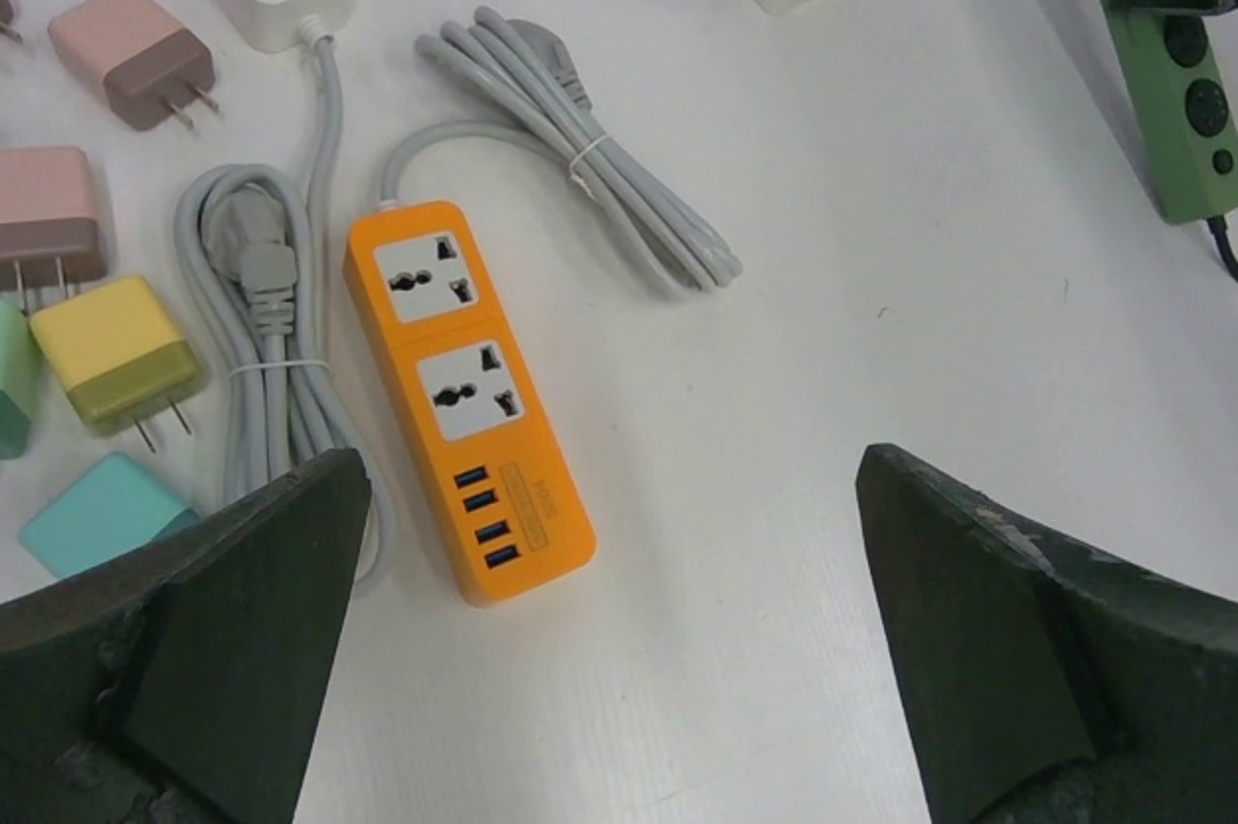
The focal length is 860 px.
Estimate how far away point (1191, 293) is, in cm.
53.8
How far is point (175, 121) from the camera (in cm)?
35.5
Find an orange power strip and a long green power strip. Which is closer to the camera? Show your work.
Orange power strip: at (513, 518), depth ≈ 31.6 cm
Long green power strip: at (1199, 170), depth ≈ 52.9 cm
Compare the depths: 31.6 < 52.9
Answer: orange power strip
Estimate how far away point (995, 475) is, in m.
0.436
